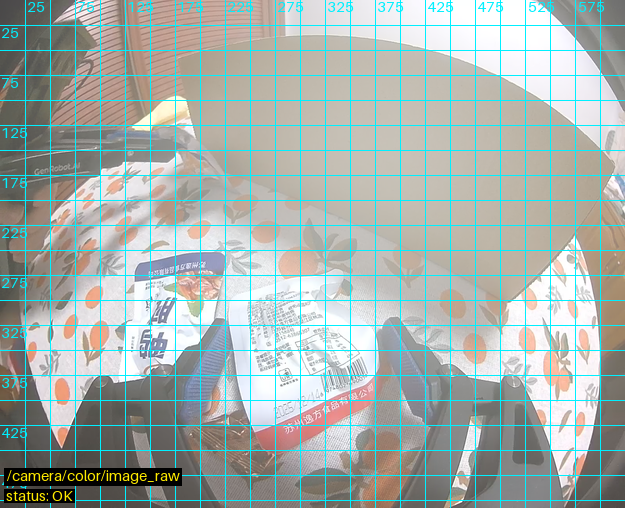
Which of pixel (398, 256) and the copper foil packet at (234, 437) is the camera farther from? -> pixel (398, 256)
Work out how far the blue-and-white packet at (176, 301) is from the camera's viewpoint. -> 109mm
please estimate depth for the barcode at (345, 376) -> 87mm
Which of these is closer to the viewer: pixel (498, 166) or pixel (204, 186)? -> pixel (498, 166)
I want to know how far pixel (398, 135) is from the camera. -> 98mm
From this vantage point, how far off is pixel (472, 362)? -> 101mm
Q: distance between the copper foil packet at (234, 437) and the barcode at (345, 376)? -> 59mm
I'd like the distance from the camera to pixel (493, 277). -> 116mm
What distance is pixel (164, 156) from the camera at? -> 145mm
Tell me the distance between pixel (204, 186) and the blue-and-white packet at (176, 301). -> 128mm
